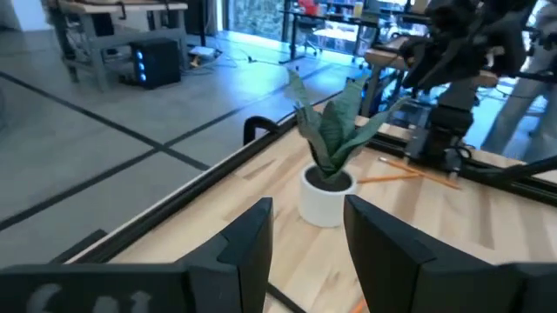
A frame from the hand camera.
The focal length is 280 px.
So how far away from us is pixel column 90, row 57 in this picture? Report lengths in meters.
3.037
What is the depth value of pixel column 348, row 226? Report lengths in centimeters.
10.0
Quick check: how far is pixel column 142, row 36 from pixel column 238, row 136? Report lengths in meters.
1.881
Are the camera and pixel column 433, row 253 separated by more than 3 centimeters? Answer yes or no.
yes
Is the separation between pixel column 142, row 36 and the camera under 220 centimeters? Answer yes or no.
no
